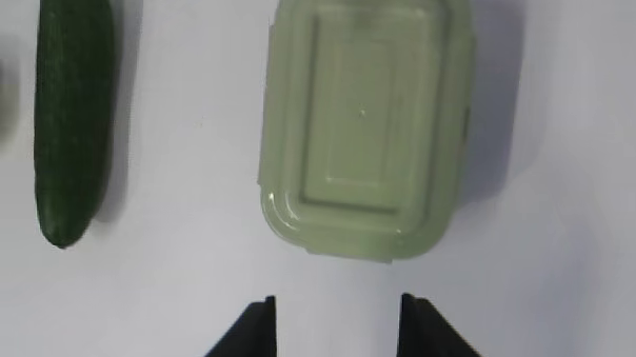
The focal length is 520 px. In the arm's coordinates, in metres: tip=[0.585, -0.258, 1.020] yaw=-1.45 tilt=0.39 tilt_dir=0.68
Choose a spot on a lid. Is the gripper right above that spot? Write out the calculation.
Lid: pixel (371, 70)
Where the gripper would land: (389, 247)
Offset right in the picture: about -0.009 m
Offset up in the picture: about 0.088 m
Picture right, in the arm's axes = (cos(yaw), sin(yaw)) = (cos(-1.45), sin(-1.45)) = (0.121, -0.993)
Picture up, in the arm's axes = (-sin(yaw), cos(yaw)) = (0.993, 0.121)
Move = offset right * picture right + offset up * picture up = -0.009 * (0.121, -0.993) + 0.088 * (0.993, 0.121) = (0.086, 0.020) m
Target = tip + move = (0.585, -0.258) + (0.086, 0.020) = (0.671, -0.238) m
Distance to move = sqrt(0.086^2 + 0.020^2) = 0.088 m
Lined up (within 0.02 m)? 0.088 >= 0.02, so no
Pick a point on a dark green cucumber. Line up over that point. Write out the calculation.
Dark green cucumber: pixel (76, 36)
Where the gripper would land: (389, 247)
Offset right in the picture: about -0.190 m
Offset up in the picture: about 0.120 m
Picture right, in the arm's axes = (cos(yaw), sin(yaw)) = (cos(-1.45), sin(-1.45)) = (0.121, -0.993)
Picture up, in the arm's axes = (-sin(yaw), cos(yaw)) = (0.993, 0.121)
Move = offset right * picture right + offset up * picture up = -0.190 * (0.121, -0.993) + 0.120 * (0.993, 0.121) = (0.096, 0.203) m
Target = tip + move = (0.585, -0.258) + (0.096, 0.203) = (0.681, -0.055) m
Distance to move = sqrt(0.096^2 + 0.203^2) = 0.225 m
Lined up already (within 0.02 m)? 0.225 >= 0.02, so no
